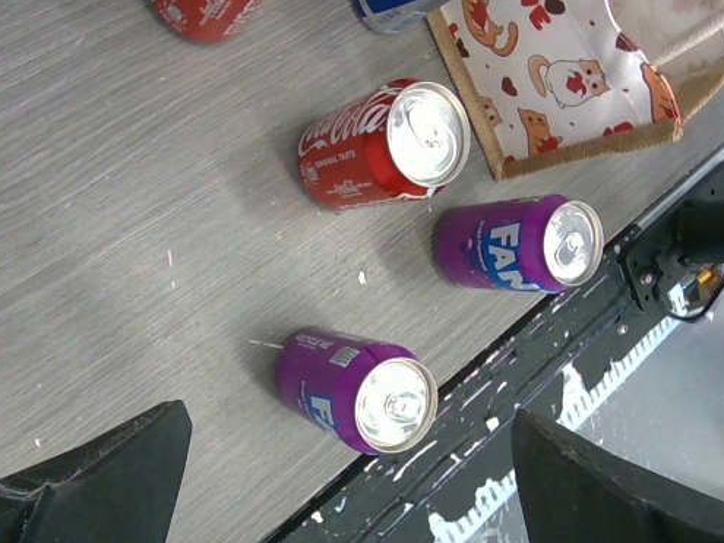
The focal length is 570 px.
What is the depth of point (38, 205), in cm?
32.4
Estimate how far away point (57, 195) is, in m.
0.327
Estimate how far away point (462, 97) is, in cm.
44.4
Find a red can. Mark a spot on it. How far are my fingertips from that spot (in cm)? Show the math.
Where the fingertips would meet: pixel (348, 415), depth ≈ 14.9 cm
Red can: pixel (394, 145), depth ≈ 29.9 cm
Ahead = object depth - fingertip depth = 29.9 - 14.9 = 15.0 cm
Right of the fingertips ≈ 2.2 cm
Down from the fingertips ≈ -12.4 cm
Distance = √(ahead² + right² + down²) = √(15.0² + 2.2² + (-12.4)²) = 19.6 cm
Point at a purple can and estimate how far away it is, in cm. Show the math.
Position in the image: (362, 390)
Opposite edges: (345, 440), (366, 340)
Apparent size = √((366 - 345)² + (440 - 340)²) = 102 px
True size ≈ 5.8 cm
Distance from the camera = focal length · true size / apparent size = 570 · 5.8 / 102 = 32.4 cm
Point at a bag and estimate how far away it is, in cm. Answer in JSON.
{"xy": [563, 76], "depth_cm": 36.8}
